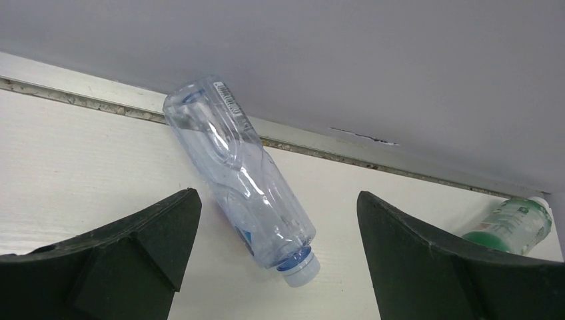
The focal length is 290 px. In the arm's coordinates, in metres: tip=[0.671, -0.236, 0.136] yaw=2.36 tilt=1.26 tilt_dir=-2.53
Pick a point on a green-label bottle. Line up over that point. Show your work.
Green-label bottle: pixel (516, 224)
Going straight down, the gripper lands at: (226, 217)
Gap right in the image ≈ 0.373 m
Gap up in the image ≈ 0.013 m (measured parallel to the ground, though from here the point appears below the landing spot)
Image right, in the arm's axes = (cos(yaw), sin(yaw)) = (cos(2.36), sin(2.36)) = (-0.710, 0.704)
Image up, in the arm's axes = (-sin(yaw), cos(yaw)) = (-0.704, -0.710)
Move = gap right × image right + gap up × image up = 0.373 × (-0.710, 0.704) + 0.013 × (-0.704, -0.710) = (-0.274, 0.253) m
New position = tip + move = (0.671, -0.236) + (-0.274, 0.253) = (0.397, 0.017) m
Length of the move = √((-0.274)² + 0.253²) = 0.373 m
Lined up already (within 0.02 m)? 0.373 ≥ 0.02, so no
